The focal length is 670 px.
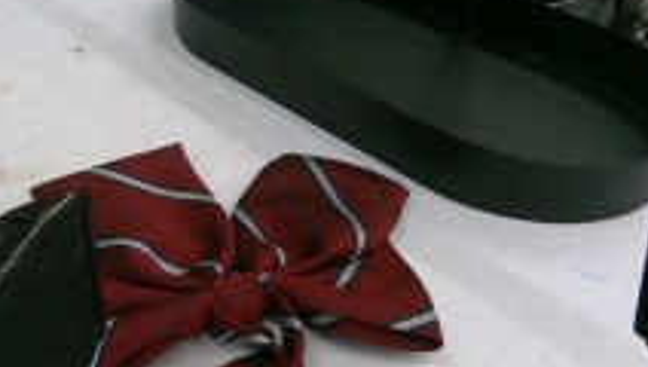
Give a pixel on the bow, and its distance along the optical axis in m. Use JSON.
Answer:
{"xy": [249, 276], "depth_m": 0.215}

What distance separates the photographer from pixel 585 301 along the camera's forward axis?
243 mm

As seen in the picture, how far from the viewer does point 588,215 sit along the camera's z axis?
27.5 centimetres

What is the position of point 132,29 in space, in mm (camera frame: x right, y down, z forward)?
(-112, -90, 386)

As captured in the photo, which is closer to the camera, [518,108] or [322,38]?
[518,108]

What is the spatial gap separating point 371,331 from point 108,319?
0.081 m

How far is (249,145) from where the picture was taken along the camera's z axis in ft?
0.993

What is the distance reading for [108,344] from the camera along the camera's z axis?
18.4 centimetres

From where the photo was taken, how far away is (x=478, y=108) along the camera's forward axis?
34.5cm

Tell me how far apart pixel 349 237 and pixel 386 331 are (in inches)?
1.71

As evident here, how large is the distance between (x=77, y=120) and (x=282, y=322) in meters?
0.160

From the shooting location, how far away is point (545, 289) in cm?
24.6

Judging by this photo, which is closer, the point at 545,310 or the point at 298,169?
the point at 545,310

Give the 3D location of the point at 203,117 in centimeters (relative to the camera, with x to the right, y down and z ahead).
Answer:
(-5.8, -3.1, 31.8)

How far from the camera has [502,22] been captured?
1.312 feet

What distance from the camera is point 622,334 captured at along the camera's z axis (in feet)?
0.759

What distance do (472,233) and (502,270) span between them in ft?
0.071
